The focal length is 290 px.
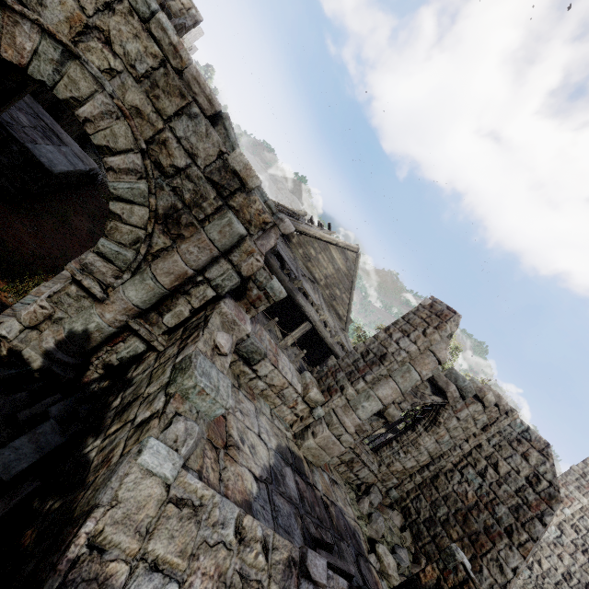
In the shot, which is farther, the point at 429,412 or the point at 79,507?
the point at 429,412

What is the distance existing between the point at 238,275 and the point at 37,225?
6.43 m

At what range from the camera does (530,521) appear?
8203 millimetres

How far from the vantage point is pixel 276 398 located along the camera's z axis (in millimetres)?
7605

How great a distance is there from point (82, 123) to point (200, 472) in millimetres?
4684

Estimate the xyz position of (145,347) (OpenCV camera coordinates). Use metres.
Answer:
(-2.54, 0.90, 5.03)

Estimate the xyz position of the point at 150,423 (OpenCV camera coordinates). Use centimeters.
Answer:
(-163, 146, 333)

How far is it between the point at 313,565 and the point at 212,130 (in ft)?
16.5

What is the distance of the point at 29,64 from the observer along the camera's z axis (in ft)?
11.1

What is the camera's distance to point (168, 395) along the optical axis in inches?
142

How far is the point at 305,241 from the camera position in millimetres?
14984

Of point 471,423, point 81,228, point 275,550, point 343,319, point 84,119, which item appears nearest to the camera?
point 275,550

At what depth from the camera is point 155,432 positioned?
10.3ft

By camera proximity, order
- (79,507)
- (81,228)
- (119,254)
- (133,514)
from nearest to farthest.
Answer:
1. (133,514)
2. (79,507)
3. (119,254)
4. (81,228)

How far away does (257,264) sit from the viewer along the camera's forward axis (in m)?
4.86

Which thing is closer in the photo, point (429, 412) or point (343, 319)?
point (429, 412)

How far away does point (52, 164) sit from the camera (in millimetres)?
7270

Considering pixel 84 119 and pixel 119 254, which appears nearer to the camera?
pixel 84 119

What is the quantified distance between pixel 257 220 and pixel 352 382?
528cm

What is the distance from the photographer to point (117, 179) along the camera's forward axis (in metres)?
4.01

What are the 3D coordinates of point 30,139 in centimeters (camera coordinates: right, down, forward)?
(-646, -380, 721)

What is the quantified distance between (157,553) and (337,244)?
47.8 feet

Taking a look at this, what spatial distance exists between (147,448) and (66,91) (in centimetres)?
417
